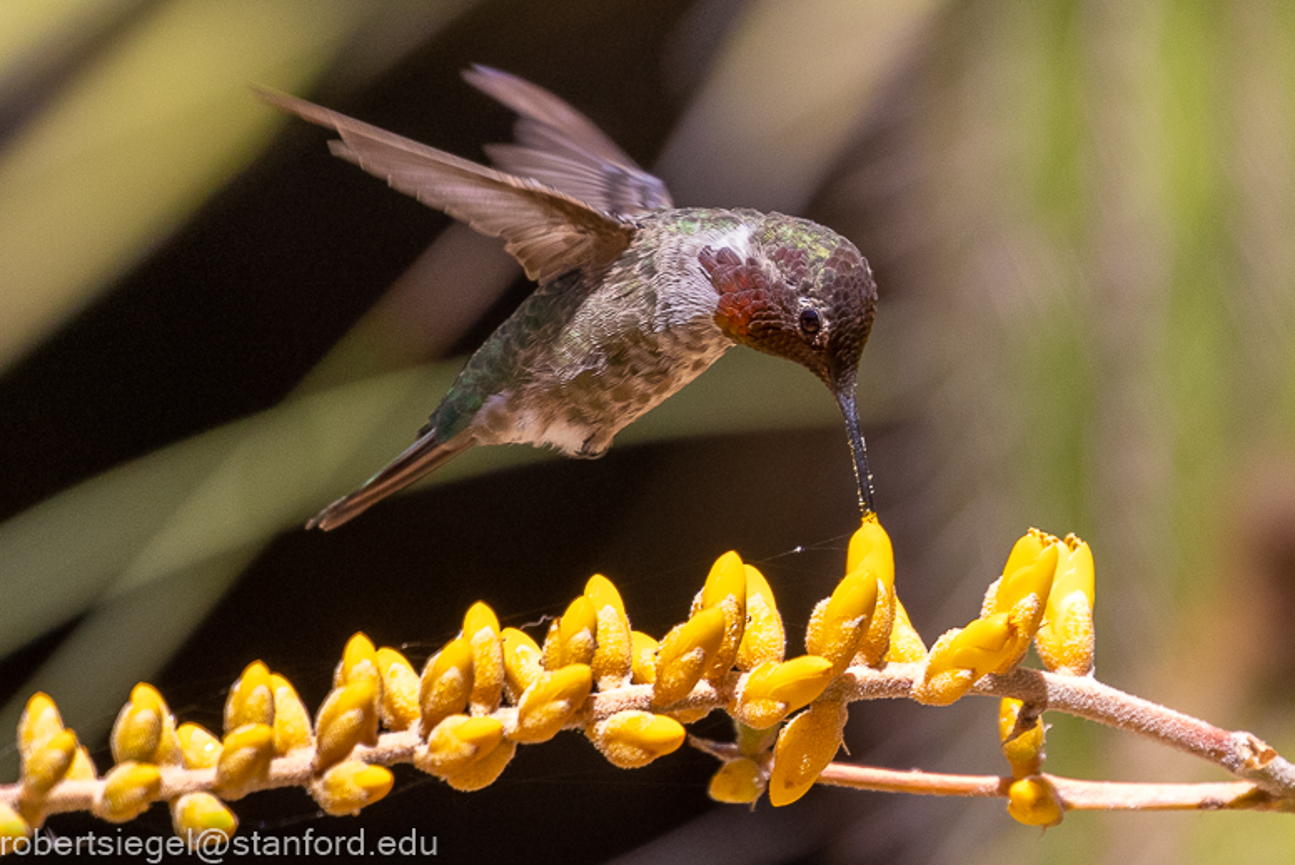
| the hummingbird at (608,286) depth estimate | 21.1 centimetres |
